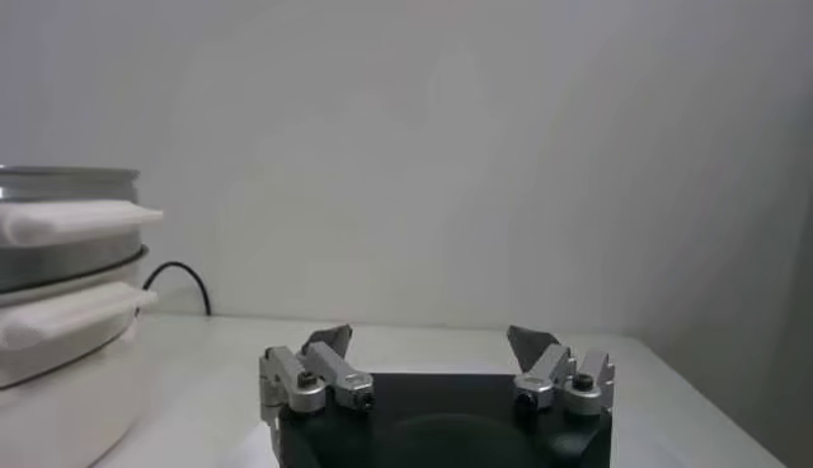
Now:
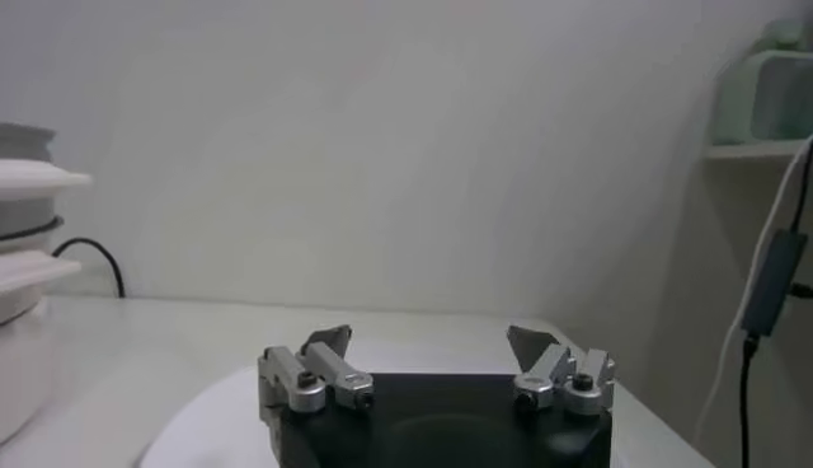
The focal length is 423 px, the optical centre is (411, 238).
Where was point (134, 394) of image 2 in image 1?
[211, 414]
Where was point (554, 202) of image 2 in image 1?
[638, 207]
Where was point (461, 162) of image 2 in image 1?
[530, 169]
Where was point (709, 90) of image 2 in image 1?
out of view
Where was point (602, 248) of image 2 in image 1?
[700, 256]
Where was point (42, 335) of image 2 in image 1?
[131, 358]
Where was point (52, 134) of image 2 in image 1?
[136, 173]
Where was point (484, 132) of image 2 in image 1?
[554, 136]
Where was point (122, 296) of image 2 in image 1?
[209, 315]
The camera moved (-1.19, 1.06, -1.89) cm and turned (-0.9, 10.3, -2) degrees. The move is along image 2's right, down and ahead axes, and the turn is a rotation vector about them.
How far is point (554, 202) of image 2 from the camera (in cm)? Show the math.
Same point in image 1: (638, 207)
Lens distortion: small
Corrected for the turn = (638, 207) rotated by (0.9, -10.3, 2) degrees = (549, 209)
Shift in y = 209 − 202 = 7 px, too small to triangulate
Depth ≈ 62.0 cm
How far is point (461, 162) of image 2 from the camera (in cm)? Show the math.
Same point in image 1: (530, 169)
Lens distortion: small
Corrected for the turn = (530, 169) rotated by (0.9, -10.3, 2) degrees = (454, 167)
Shift in x = 454 − 461 = -7 px, too small to triangulate
Depth ≈ 59.6 cm
